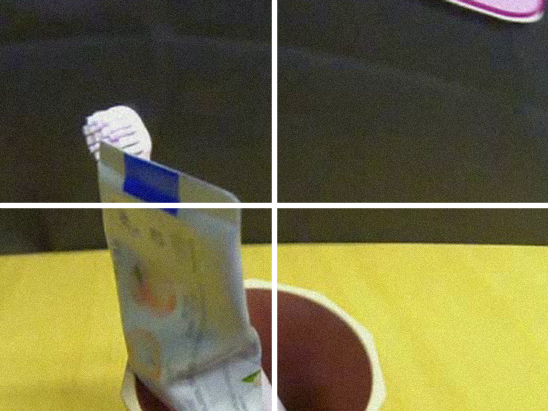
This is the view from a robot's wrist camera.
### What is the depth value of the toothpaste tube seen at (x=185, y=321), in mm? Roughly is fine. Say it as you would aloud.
one hundred ten millimetres

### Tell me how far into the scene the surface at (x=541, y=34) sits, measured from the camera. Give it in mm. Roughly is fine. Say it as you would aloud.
three hundred forty-five millimetres

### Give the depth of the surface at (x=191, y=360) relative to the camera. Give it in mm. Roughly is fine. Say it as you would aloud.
one hundred thirteen millimetres

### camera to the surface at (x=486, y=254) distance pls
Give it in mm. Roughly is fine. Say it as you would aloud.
five hundred twenty-six millimetres

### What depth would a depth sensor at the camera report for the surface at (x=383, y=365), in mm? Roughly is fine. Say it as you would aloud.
three hundred thirty-seven millimetres

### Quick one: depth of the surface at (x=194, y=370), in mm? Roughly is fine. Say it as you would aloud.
one hundred fourteen millimetres

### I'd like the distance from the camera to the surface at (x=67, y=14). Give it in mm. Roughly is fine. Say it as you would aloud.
two hundred seventy-six millimetres

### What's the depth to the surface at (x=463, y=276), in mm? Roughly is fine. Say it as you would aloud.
four hundred seventy-six millimetres

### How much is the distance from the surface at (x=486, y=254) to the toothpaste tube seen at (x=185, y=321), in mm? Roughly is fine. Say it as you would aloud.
five hundred nine millimetres

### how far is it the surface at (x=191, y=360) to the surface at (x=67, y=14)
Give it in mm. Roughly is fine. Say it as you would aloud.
two hundred ninety-three millimetres

